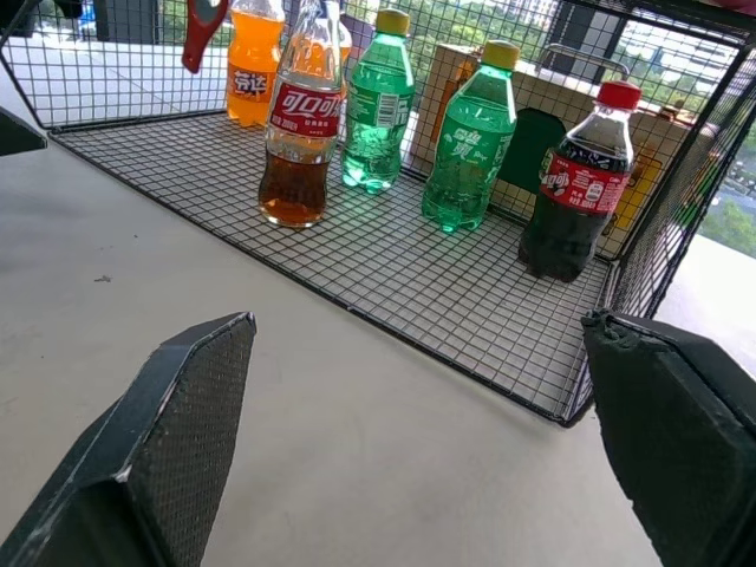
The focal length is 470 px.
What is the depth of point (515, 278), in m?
0.376
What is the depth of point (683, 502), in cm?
6.8
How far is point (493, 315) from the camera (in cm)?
32.4
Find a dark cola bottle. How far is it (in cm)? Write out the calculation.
Position in the image: (575, 190)
Opposite edges: (538, 275), (626, 82)
Apparent span = √((626 − 538)² + (275 − 82)²) = 212 px
Actual span ≈ 15.8 cm
Depth = focal length × actual span ÷ apparent span = 470 × 15.8 ÷ 212 = 35.0 cm
